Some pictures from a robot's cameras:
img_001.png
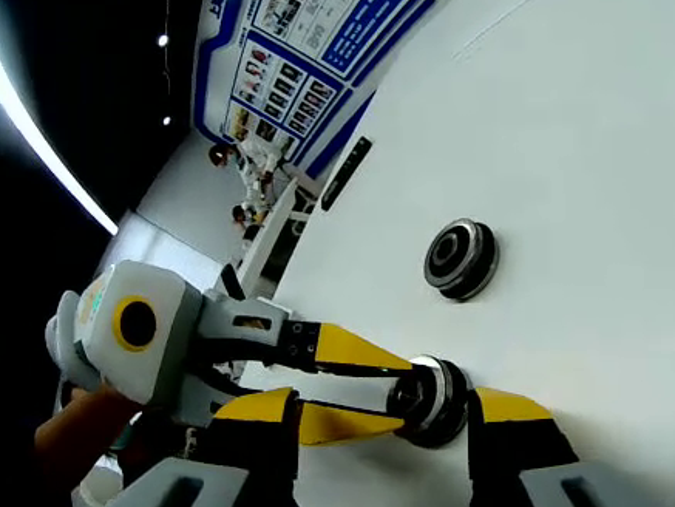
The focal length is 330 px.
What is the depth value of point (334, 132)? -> 125.1 in
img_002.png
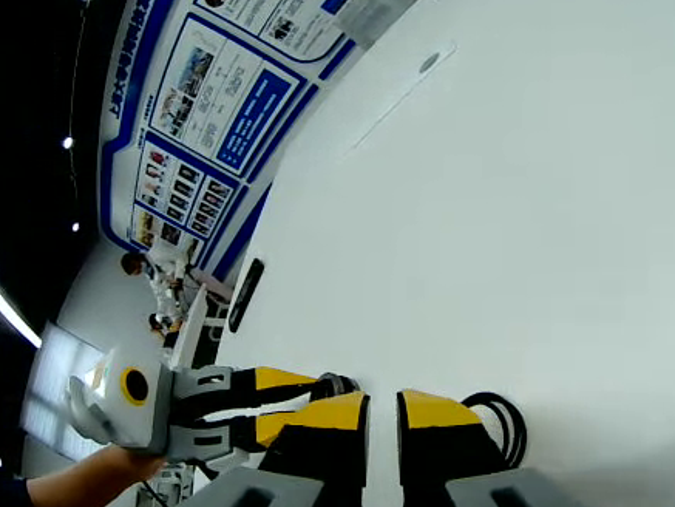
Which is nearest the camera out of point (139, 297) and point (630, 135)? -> point (630, 135)
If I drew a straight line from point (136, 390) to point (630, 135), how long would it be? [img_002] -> 13.2 in
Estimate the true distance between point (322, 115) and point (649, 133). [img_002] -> 35.7 in
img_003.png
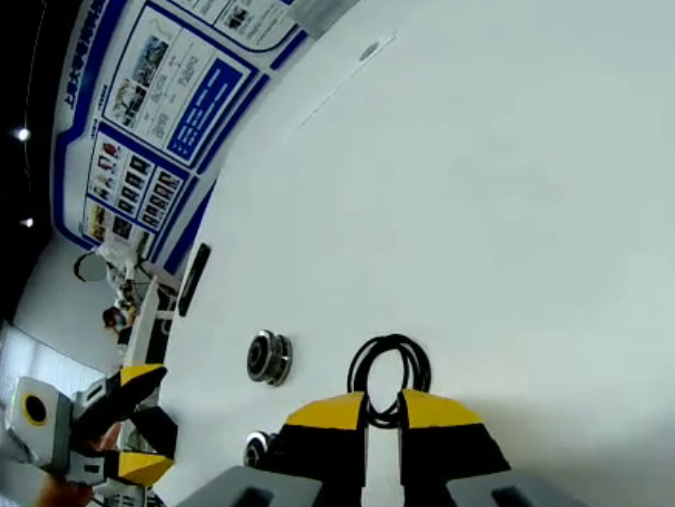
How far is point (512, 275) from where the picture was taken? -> 4.9 in
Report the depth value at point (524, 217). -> 5.1 in
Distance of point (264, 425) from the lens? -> 9.1 in
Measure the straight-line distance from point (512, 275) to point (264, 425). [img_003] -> 8.4 in
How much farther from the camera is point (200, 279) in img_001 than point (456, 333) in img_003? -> 153.6 in
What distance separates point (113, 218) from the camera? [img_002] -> 135.7 in
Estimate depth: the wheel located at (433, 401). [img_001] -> 4.8 in
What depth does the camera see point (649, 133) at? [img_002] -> 3.8 in
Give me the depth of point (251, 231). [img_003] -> 17.8 in
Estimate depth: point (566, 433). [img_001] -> 3.1 in
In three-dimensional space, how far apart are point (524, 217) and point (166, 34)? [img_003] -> 99.0 in
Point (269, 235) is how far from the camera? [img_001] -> 78.6 in
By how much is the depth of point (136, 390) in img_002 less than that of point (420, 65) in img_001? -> 15.0 in
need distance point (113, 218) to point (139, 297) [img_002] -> 42.4 in
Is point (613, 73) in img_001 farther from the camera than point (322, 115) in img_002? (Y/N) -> N
